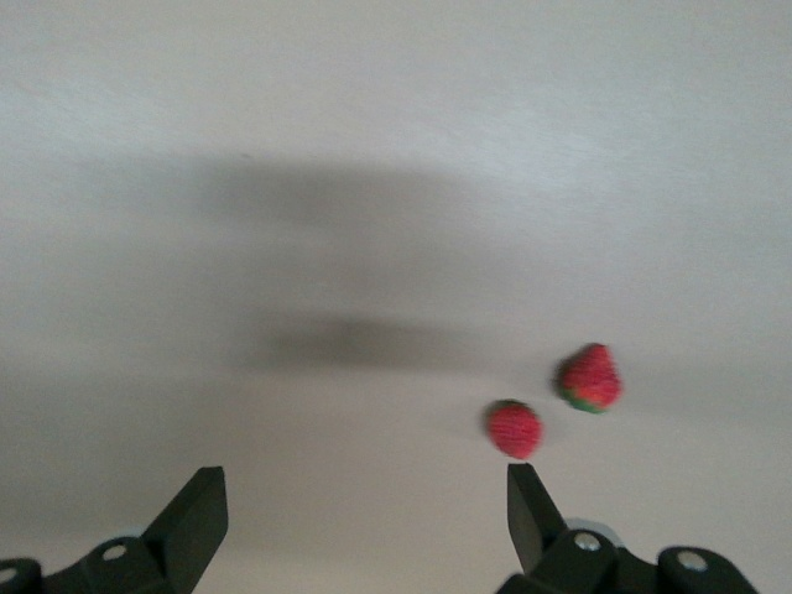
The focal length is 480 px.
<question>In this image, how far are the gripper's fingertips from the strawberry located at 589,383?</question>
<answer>154mm.</answer>
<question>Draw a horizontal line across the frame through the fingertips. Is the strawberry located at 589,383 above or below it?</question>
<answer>Above.</answer>
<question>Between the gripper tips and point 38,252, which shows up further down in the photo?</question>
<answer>The gripper tips.</answer>
